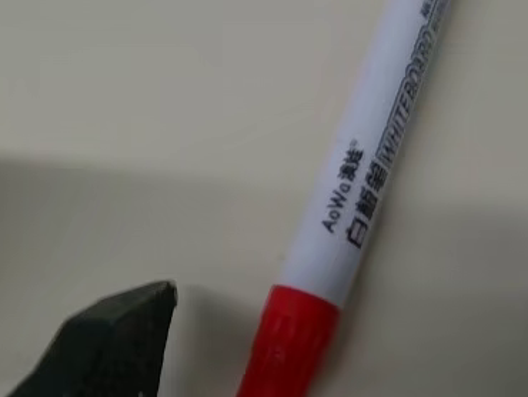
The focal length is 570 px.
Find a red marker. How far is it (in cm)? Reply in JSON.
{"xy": [300, 319], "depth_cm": 9.4}
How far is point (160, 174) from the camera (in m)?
0.116
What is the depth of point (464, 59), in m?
0.117
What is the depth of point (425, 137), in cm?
11.3
